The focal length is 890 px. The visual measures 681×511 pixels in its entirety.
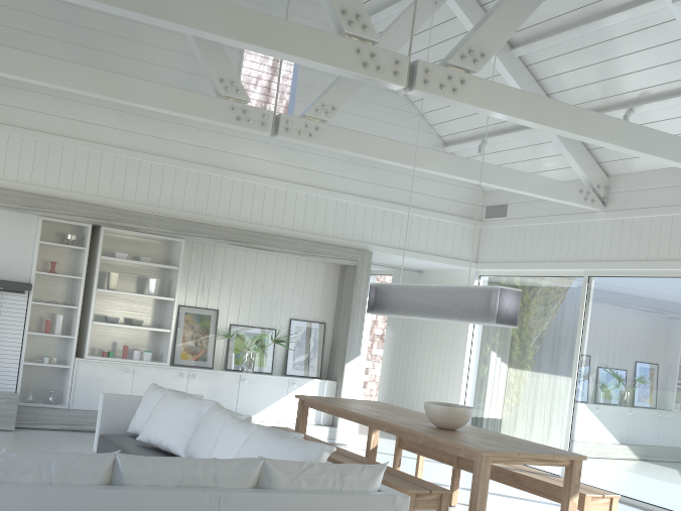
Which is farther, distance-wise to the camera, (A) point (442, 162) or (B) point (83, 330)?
(B) point (83, 330)

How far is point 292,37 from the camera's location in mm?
5617

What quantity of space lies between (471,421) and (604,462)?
8.16ft

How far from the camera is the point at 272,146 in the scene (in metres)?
10.5

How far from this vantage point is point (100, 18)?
9.66 metres

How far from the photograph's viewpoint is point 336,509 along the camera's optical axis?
4.53 meters

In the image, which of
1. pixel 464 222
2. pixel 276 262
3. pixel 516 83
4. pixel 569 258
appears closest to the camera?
pixel 516 83

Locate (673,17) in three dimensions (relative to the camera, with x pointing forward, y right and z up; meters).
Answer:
(7.66, 2.84, 2.02)

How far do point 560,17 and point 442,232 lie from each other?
372cm

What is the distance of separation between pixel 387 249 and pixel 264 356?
6.71 ft

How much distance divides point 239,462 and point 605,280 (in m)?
6.38

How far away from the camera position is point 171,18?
527 cm

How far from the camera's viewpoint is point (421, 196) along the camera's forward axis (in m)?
11.5

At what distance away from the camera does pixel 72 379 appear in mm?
9530

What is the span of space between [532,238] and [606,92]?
2476 mm

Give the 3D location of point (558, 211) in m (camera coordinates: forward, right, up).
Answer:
(10.56, 2.59, 0.52)

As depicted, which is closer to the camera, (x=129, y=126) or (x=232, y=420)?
(x=232, y=420)

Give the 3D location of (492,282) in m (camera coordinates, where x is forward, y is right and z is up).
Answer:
(11.62, 1.99, -0.36)

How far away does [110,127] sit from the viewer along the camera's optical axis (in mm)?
9689

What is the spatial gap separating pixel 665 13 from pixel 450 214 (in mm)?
4483

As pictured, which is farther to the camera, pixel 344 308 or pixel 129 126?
pixel 344 308

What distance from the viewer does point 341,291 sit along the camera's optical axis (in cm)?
1122

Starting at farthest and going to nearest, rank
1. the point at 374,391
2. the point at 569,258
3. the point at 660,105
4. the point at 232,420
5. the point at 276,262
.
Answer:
the point at 374,391 → the point at 276,262 → the point at 569,258 → the point at 660,105 → the point at 232,420
